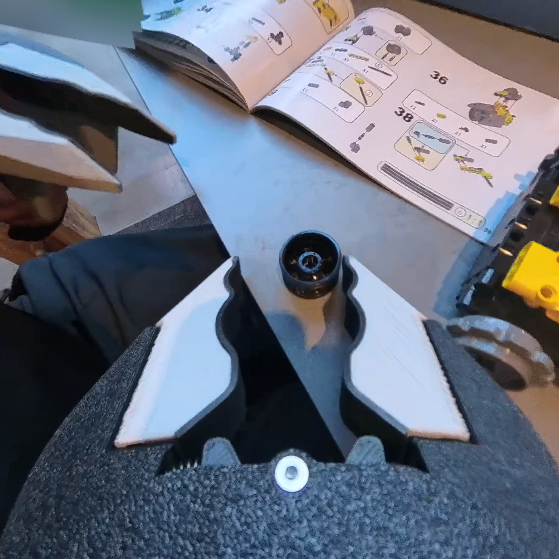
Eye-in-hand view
distance from camera to the point at 25,429?
Options: 3 centimeters | 7 centimeters | 15 centimeters
15 centimeters
Quick one: depth of the point at 105,309?
Options: 50 centimeters | 27 centimeters
27 centimeters
From where this photo was taken, how far away is the point at 130,218?
Options: 420 centimeters | 106 centimeters | 837 centimeters | 211 centimeters
106 centimeters
Which is at a greater distance from the camera, the point at 220,325 or the point at 341,105?
Options: the point at 220,325 | the point at 341,105
the point at 341,105
Looking at this photo, what's the depth of the point at 387,140?
Options: 5 centimeters | 10 centimeters | 3 centimeters | 18 centimeters
18 centimeters
Find the distance between the point at 206,201 and the camera.
Options: 11 centimeters | 18 centimeters
18 centimeters
